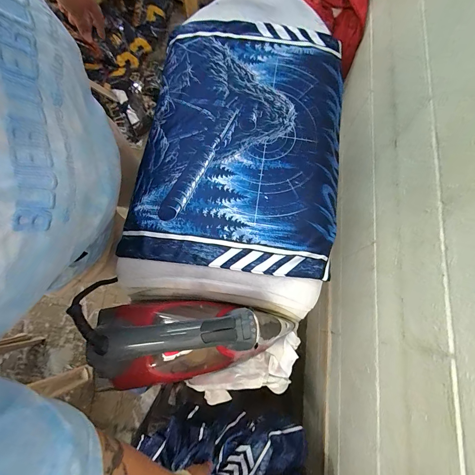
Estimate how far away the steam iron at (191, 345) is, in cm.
36.6
